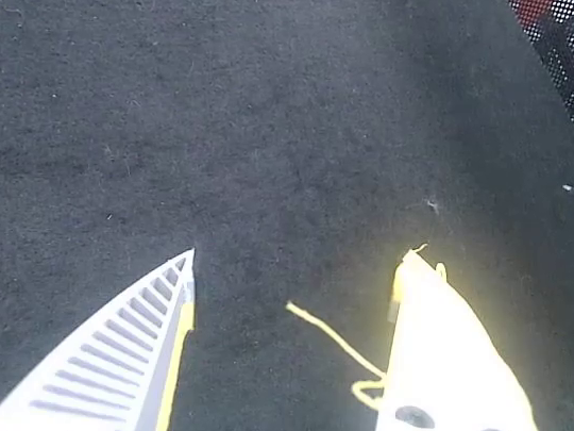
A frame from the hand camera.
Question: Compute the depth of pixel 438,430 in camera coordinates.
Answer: About 8.3 cm.

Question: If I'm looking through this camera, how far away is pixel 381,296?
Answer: About 26.4 cm.

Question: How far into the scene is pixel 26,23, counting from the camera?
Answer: About 22.4 cm.

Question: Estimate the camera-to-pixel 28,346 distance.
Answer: About 18.3 cm.

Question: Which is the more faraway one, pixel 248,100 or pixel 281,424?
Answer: Pixel 248,100.

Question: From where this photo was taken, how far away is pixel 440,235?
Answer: About 29.6 cm.

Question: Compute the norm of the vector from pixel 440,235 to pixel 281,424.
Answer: About 14.5 cm.

